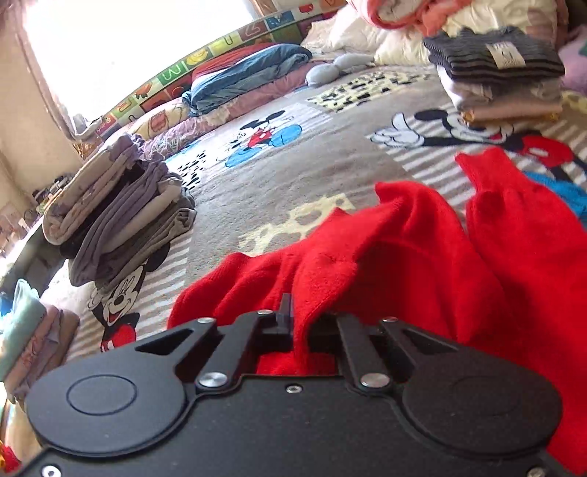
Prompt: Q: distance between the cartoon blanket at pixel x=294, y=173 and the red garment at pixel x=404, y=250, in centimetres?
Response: about 25.8 cm

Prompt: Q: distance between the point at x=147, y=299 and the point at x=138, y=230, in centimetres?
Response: about 14.9 cm

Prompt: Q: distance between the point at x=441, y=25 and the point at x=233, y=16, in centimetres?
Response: about 131.8 cm

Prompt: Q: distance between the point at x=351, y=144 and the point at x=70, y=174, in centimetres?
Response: about 195.3 cm

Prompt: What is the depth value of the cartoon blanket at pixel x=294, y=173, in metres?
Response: about 0.402 m

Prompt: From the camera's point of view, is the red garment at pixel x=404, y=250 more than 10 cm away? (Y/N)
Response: Y

